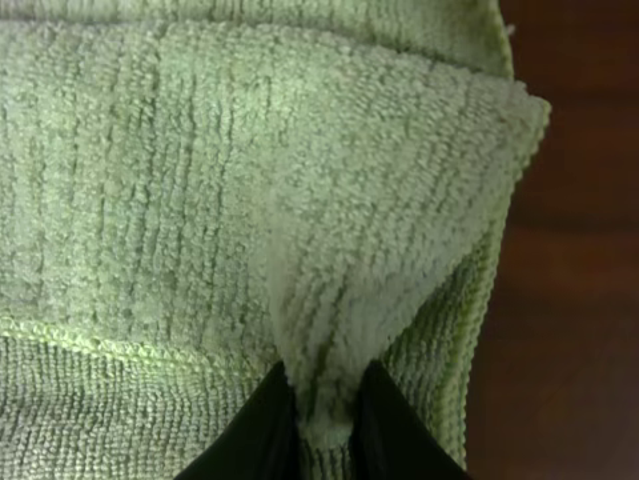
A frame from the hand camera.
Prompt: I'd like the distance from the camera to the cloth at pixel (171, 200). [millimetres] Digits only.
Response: 102

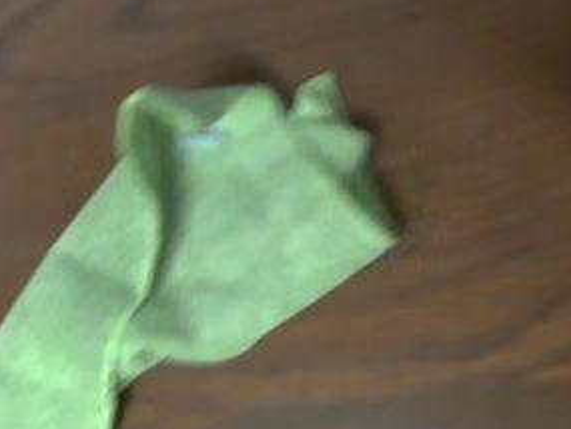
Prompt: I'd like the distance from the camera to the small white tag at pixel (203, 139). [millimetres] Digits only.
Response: 340

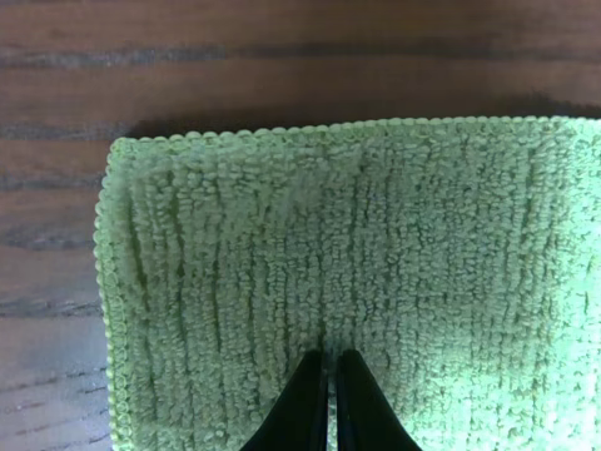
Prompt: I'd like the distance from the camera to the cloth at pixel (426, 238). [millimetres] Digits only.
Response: 89

